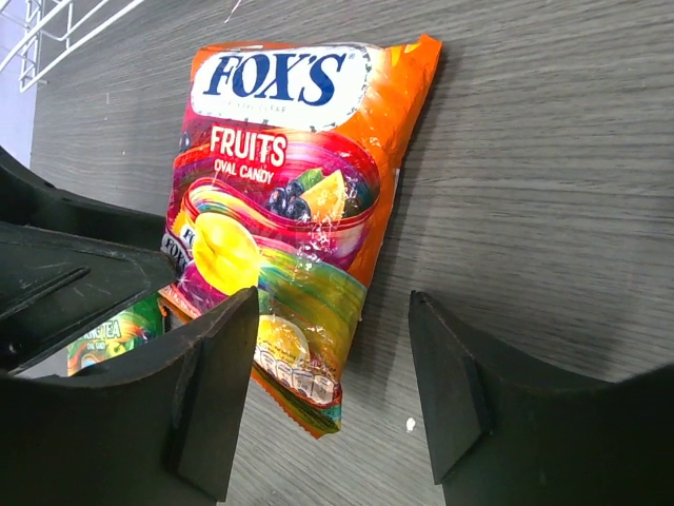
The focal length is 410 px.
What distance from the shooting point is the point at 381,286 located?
0.536ft

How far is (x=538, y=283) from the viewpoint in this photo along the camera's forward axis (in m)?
0.126

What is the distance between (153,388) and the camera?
0.220 feet

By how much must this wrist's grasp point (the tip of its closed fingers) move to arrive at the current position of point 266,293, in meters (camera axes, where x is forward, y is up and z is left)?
(0.007, 0.002, 0.024)

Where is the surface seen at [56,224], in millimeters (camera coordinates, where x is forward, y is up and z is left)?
(225, 16, 156)

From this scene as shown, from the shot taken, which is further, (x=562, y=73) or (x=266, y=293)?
(x=266, y=293)

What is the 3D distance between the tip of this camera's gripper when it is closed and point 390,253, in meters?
0.031

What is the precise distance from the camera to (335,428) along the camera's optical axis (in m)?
0.152

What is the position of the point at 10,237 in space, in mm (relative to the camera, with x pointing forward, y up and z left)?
(163, 6, 131)

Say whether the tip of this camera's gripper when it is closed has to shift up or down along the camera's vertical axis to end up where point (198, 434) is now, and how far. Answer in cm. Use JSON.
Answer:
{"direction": "down", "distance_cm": 2.1}

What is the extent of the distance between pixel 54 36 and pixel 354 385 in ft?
1.686

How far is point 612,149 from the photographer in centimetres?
11.5

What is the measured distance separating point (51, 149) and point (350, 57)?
46.2 cm

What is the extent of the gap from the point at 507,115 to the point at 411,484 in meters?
0.134

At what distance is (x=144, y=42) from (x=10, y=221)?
0.571 ft

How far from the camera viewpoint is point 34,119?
0.513m

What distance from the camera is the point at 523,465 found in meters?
0.062

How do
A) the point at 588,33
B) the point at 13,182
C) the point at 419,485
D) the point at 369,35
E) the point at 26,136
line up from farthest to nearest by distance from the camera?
the point at 26,136
the point at 13,182
the point at 369,35
the point at 419,485
the point at 588,33

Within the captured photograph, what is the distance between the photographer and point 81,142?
394 millimetres

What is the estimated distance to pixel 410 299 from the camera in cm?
15.0

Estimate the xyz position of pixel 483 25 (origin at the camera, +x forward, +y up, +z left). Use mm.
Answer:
(140, 78, -50)

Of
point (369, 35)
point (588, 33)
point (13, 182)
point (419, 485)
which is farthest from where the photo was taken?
point (13, 182)

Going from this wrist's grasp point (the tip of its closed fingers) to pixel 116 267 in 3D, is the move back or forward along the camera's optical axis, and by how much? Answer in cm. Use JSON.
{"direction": "forward", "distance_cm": 3.1}

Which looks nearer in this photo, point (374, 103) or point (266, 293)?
point (374, 103)

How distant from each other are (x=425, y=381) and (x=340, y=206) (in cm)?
6.2

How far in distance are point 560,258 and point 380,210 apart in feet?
0.192

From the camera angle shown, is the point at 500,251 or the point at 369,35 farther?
the point at 369,35
